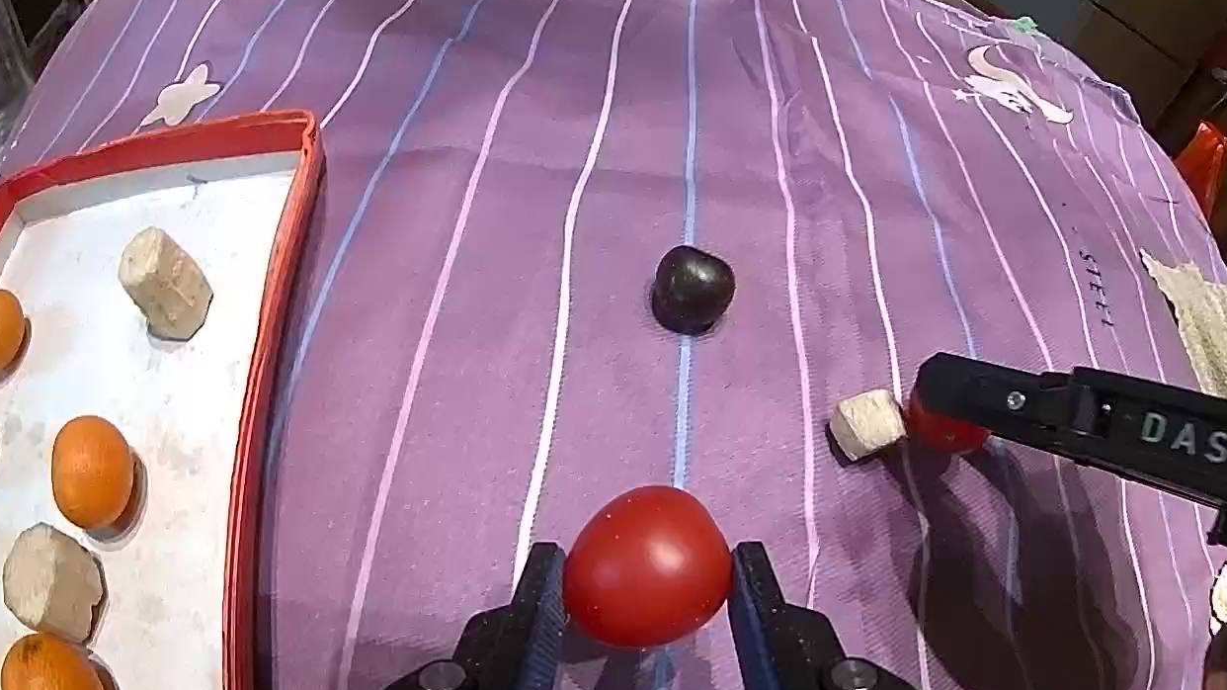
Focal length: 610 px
Which of the dark plum or the red tomato at 651,565 has the larger y coordinate if y increases upward in the image?
(A) the red tomato
(B) the dark plum
B
If a banner gradually covered the image from the bottom up, which of the red tomato at 651,565 or the dark plum would be hidden first?
(A) the red tomato
(B) the dark plum
A
Which side should I shove the red-rimmed tray at 270,367 from, right or left, so it slides out of the frame across the more distant side edge?
(A) right
(B) left
B
If this photo were mirrored left to right, would the part of the red-rimmed tray at 270,367 end up on the right half?
(A) no
(B) yes
B
